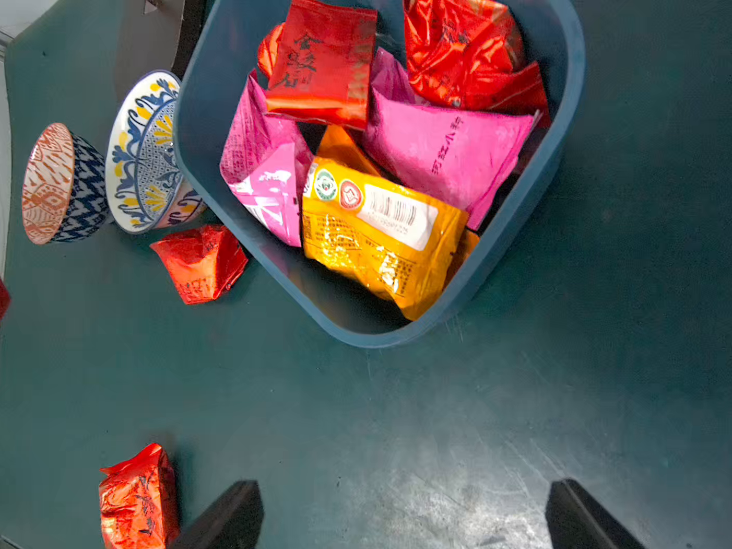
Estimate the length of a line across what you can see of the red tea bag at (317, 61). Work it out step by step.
Real span ≈ 5.8 cm
Endpoints: (277, 56), (369, 69)
Span in pixels = √((369 - 277)² + (69 - 56)²) = 93 px
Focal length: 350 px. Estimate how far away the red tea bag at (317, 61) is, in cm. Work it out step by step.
Distance from the camera = focal length × real span / span in pixels = 350 × 5.8 / 93 = 21.8 cm
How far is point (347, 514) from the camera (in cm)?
23.8
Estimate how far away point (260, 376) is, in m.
0.284
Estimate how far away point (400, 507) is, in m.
0.222
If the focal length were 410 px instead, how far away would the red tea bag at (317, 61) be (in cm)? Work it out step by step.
Distance from the camera = focal length × real span / span in pixels = 410 × 5.8 / 93 = 25.6 cm
